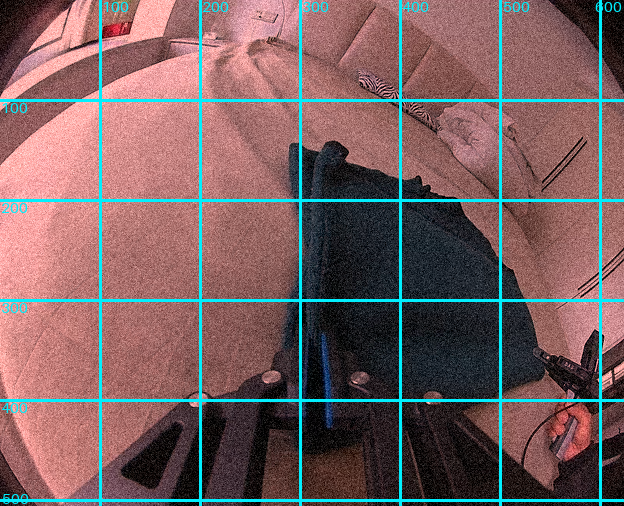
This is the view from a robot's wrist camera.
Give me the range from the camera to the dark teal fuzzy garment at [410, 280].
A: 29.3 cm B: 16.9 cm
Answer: B
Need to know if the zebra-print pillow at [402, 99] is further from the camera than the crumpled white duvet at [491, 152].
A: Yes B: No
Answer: A
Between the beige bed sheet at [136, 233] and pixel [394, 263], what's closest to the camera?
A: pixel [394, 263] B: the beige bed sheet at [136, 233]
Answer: B
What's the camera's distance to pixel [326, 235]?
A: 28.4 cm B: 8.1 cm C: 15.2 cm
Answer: C
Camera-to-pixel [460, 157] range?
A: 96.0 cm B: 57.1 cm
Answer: A
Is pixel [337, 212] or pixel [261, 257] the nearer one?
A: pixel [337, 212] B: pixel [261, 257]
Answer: B
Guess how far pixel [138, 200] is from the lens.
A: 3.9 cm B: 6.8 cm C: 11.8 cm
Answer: C
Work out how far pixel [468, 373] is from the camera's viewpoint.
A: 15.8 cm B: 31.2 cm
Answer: A
